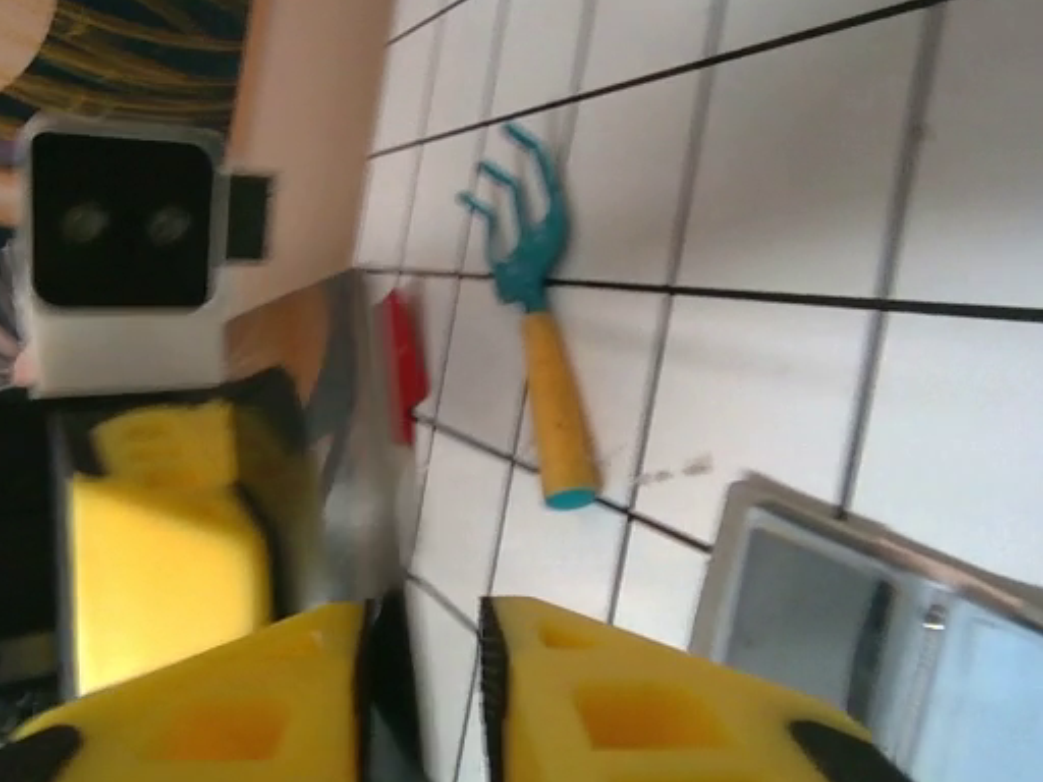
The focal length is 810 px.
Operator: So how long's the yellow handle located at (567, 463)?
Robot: 10 centimeters
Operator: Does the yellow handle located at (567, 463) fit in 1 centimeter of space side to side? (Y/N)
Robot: N
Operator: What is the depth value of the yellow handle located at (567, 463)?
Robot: 37 centimeters
